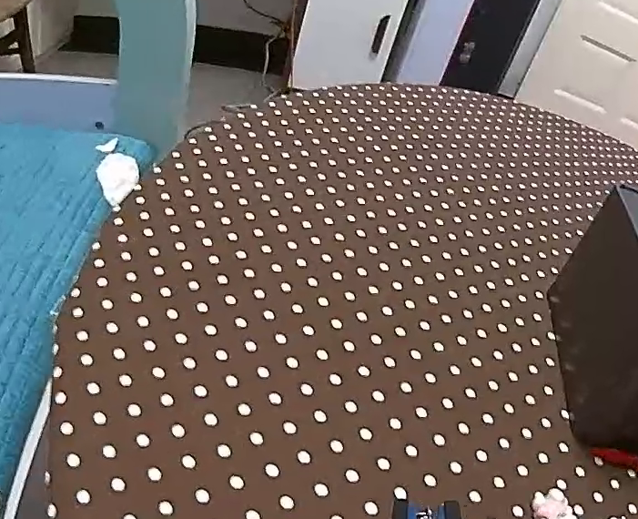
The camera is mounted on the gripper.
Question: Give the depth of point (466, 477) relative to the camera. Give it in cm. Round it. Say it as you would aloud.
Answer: seventeen centimetres

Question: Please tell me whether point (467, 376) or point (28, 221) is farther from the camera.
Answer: point (28, 221)

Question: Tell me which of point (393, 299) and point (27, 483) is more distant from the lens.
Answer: point (27, 483)

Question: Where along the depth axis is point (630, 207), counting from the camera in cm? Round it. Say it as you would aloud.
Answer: twenty-three centimetres

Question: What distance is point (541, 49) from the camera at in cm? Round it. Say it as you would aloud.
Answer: one hundred ninety-five centimetres

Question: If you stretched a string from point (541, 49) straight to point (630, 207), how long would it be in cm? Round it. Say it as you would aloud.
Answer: two hundred two centimetres

